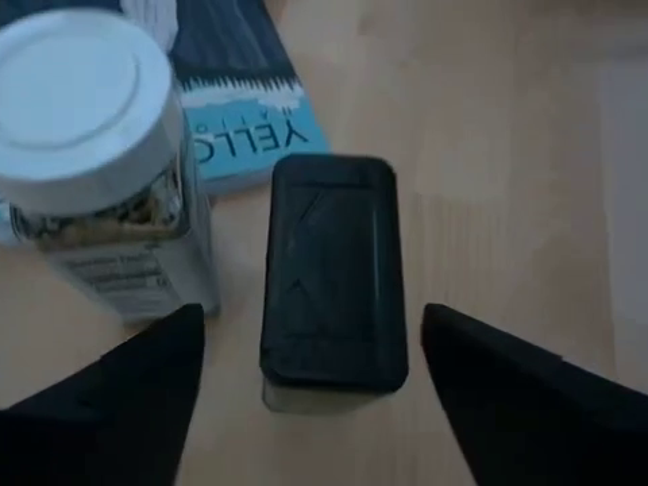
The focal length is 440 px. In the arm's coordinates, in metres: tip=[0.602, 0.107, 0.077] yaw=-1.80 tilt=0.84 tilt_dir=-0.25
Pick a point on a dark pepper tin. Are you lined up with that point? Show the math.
Dark pepper tin: pixel (330, 276)
Where the gripper would land, going straight down: (315, 318)
Gap right in the picture ≈ 0.002 m
Gap up in the picture ≈ 0.004 m
Picture right, in the arm's axes = (cos(yaw), sin(yaw)) = (cos(-1.80), sin(-1.80)) = (-0.227, -0.974)
Picture up, in the arm's axes = (-sin(yaw), cos(yaw)) = (0.974, -0.227)
Move = gap right × picture right + gap up × picture up = 0.002 × (-0.227, -0.974) + 0.004 × (0.974, -0.227) = (0.003, -0.003) m
New position = tip + move = (0.602, 0.107) + (0.003, -0.003) = (0.605, 0.104) m
Length of the move = √(0.003² + (-0.003)²) = 0.004 m
Lined up (within 0.02 m)? 0.004 < 0.02, so yes
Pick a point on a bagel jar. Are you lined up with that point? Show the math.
Bagel jar: pixel (80, 161)
Where the gripper would land, going straight down: (315, 318)
Gap right in the picture ≈ -0.046 m
Gap up in the picture ≈ 0.016 m
Picture right, in the arm's axes = (cos(yaw), sin(yaw)) = (cos(-1.80), sin(-1.80)) = (-0.227, -0.974)
Picture up, in the arm's axes = (-sin(yaw), cos(yaw)) = (0.974, -0.227)
Move = gap right × picture right + gap up × picture up = -0.046 × (-0.227, -0.974) + 0.016 × (0.974, -0.227) = (0.026, 0.041) m
New position = tip + move = (0.602, 0.107) + (0.026, 0.041) = (0.628, 0.148) m
Length of the move = √(0.026² + 0.041²) = 0.049 m
Lined up (within 0.02 m)? 0.049 ≥ 0.02, so no
